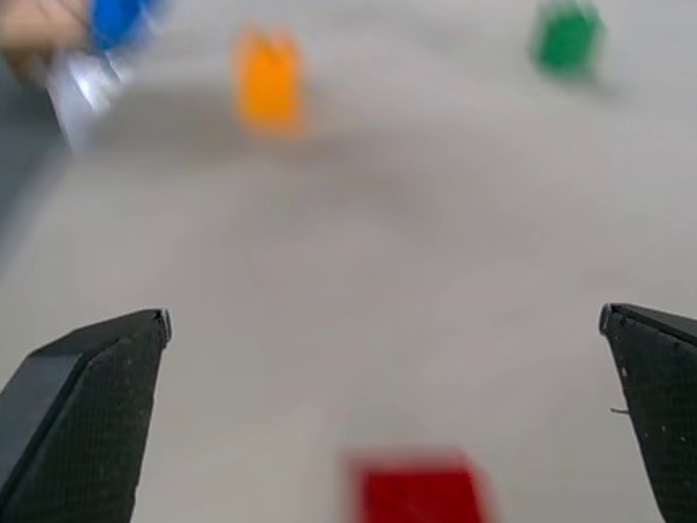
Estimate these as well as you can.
Q1. Answer this for the image: the spot at (38, 251) closer to the camera than the spot at (83, 452)?
A) No
B) Yes
A1. A)

Q2. Compute the depth of the spot at (660, 499) in camera coordinates.
A) 25.7 centimetres
B) 12.2 centimetres
C) 17.7 centimetres
D) 8.4 centimetres
A2. D)

Q3. Camera distance of the spot at (316, 149)?
A) 33.8 centimetres
B) 87.5 centimetres
C) 140.8 centimetres
D) 54.4 centimetres
A3. A)

Q4. Find the real distance, not the image one, between the spot at (83, 452) and the spot at (316, 149).
A) 28.0 centimetres
B) 8.7 centimetres
C) 15.6 centimetres
D) 50.4 centimetres
A4. A)

